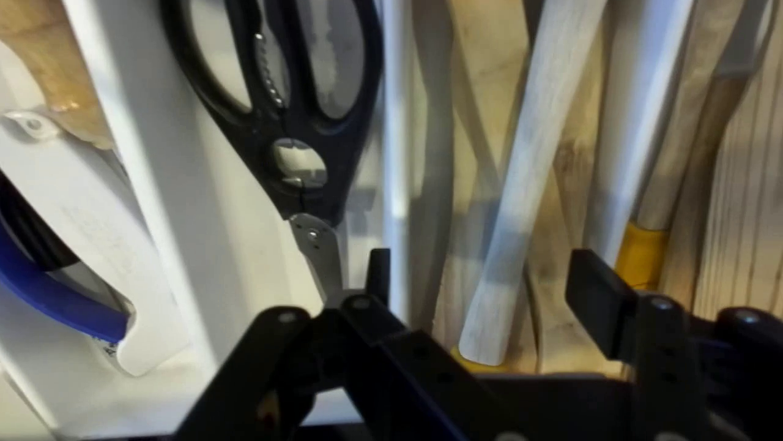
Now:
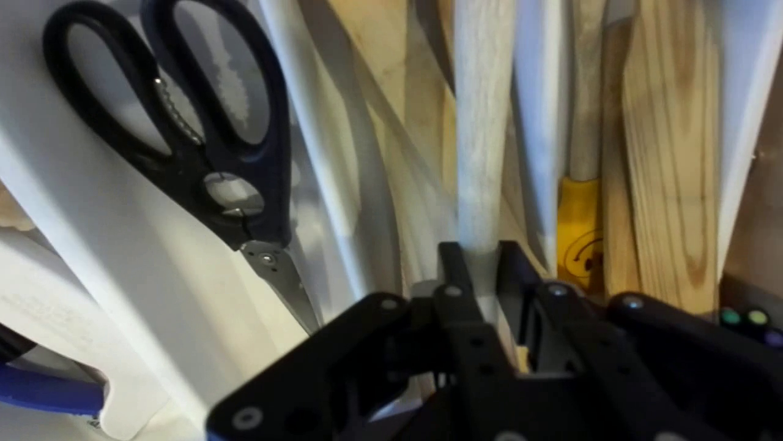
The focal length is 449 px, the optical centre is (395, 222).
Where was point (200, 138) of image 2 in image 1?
[283, 101]
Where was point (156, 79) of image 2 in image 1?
[257, 35]
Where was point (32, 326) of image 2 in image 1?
[82, 242]
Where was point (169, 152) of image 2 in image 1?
[249, 108]
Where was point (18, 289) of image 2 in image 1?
[78, 204]
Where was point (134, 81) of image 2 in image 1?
[237, 31]
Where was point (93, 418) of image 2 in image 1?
[110, 345]
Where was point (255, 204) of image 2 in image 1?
[317, 178]
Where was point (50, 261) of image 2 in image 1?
[114, 184]
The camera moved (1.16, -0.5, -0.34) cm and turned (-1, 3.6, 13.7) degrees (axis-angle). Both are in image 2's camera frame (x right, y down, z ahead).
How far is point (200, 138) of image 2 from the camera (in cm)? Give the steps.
In image 1: (283, 101)
Lens distortion: small
Without the rotation = (283, 101) rotated by (1, -3.6, -13.7) degrees = (225, 124)
Parallax in x = 225 − 200 = 25 px
Pixels from centre = 225 − 395 = -170 px
Depth = (focal length × move right − pixels from centre × move ahead) / parallax = (449 × 1.16 − (-170) × (-0.34)) / 25 = (520.84 − 57.8) / 25 = 463.04 / 25 = 18.5 cm
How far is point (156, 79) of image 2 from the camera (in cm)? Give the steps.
In image 1: (257, 35)
Lens distortion: small
Without the rotation = (257, 35) rotated by (1, -3.6, -13.7) degrees = (182, 64)
Parallax in x = 182 − 156 = 26 px
Pixels from centre = 182 − 395 = -213 px
Depth = (focal length × move right − pixels from centre × move ahead) / parallax = (449 × 1.16 − (-213) × (-0.34)) / 26 = (520.84 − 72.42) / 26 = 448.42 / 26 = 17.2 cm
